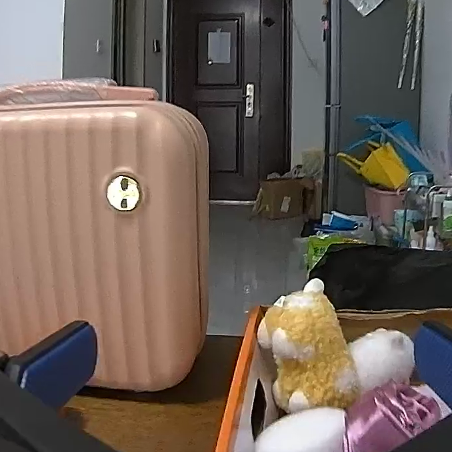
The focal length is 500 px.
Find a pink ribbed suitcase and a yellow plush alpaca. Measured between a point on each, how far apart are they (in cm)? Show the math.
Pink ribbed suitcase: pixel (21, 221), depth: about 35.1 cm
Yellow plush alpaca: pixel (299, 329), depth: about 33.9 cm
Gap across the image: about 22.2 cm
Depth gap = 35.1 - 33.9 = 1.2 cm
Distance = sqrt(gap across the image^2 + depth gap^2) = sqrt(22.2^2 + 1.2^2) = 22.2 cm
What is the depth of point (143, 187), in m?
0.34
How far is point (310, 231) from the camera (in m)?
3.28
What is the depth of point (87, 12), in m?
2.70
